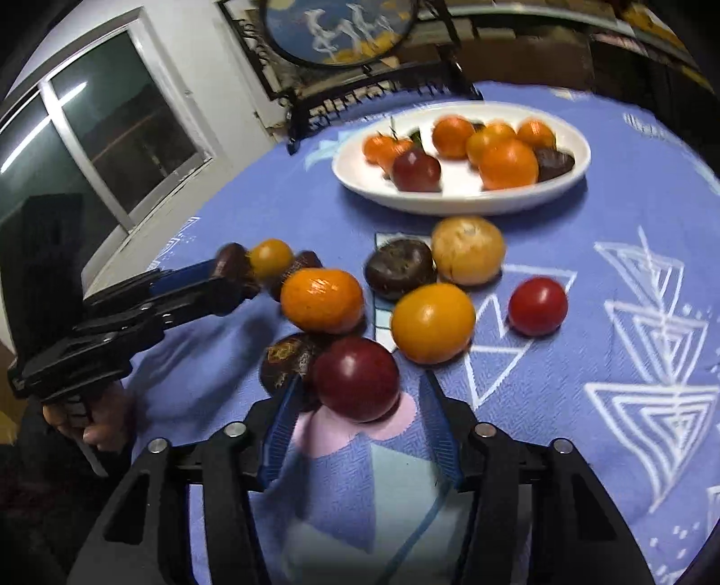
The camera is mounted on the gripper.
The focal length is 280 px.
Estimate depth: the surface at (594, 229). [cm] Use a full sentence.
Answer: From the viewpoint of this photo, the surface at (594, 229) is 14.3 cm away.
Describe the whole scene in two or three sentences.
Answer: A table with a blue patterned cloth holds a cluster of orange, yellow, red and dark brown fruits, and a white oval plate with more of them sits behind. Black gripper jaws reach in from the bottom, and another black gripper held by a hand comes in from the left. In the background are an ornate black stand with a picture and a window in a pale wall.
Let me know the depth of the surface at (583, 376). [cm] Use a full sentence.
Answer: Along the camera's viewing axis, the surface at (583, 376) is 9.9 cm out.
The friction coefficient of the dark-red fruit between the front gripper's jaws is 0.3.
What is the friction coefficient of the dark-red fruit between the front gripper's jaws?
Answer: Its friction coefficient is 0.3.
The surface at (266, 407) is how far from the camera? [cm] Use a full sentence.
Answer: In this image, the depth of the surface at (266, 407) is roughly 9.1 cm.
Looking at this photo, what's the depth of the smooth dark-red fruit at (356, 378)? [cm] Use a full sentence.
Answer: Looking through the camera, the smooth dark-red fruit at (356, 378) is about 11.1 cm away.
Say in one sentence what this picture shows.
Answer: Two black grippers are near a group of orange, red and dark round fruits on a table, with more on a white plate behind.
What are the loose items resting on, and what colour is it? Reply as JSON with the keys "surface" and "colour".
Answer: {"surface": "table covered with a patterned cloth", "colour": "blue"}
